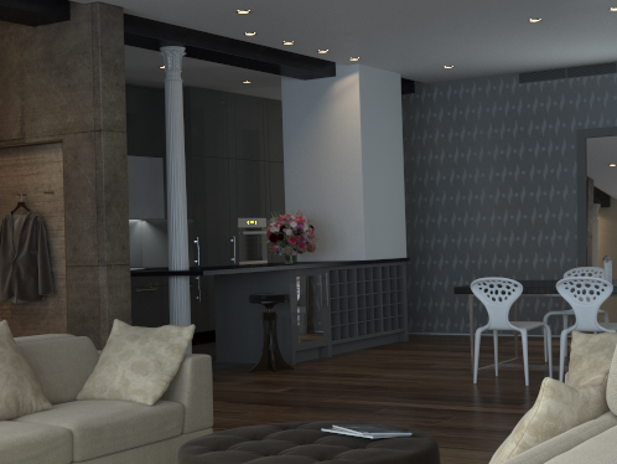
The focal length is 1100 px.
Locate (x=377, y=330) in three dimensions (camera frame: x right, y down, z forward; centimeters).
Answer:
(74, 106, 1186)

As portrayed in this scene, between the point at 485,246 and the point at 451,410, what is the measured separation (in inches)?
219

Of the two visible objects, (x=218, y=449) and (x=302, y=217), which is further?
(x=302, y=217)

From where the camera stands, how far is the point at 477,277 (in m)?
12.8

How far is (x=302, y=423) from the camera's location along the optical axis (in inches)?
191

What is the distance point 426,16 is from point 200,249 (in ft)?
15.5

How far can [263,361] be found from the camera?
9.91 meters

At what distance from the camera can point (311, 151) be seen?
38.8 feet

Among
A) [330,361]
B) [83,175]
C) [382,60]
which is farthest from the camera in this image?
[382,60]

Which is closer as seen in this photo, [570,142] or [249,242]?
[570,142]

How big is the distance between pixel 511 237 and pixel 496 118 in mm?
1383

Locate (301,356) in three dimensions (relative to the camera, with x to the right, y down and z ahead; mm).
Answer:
(-64, 1201, 10627)

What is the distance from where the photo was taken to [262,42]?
10131 millimetres

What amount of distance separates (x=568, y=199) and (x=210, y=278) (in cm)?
422

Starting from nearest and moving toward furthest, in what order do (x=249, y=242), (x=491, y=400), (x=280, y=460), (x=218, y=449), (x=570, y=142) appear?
(x=280, y=460) → (x=218, y=449) → (x=491, y=400) → (x=570, y=142) → (x=249, y=242)

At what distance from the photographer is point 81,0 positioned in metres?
8.20

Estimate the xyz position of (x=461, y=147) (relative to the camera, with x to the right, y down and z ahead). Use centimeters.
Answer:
(180, -100, 1285)

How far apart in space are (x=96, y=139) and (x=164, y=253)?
4.78 m

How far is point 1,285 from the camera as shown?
8.77 meters

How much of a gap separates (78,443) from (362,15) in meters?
5.15

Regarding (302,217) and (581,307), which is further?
(302,217)

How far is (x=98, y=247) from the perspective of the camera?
8.26m

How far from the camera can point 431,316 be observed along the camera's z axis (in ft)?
42.9
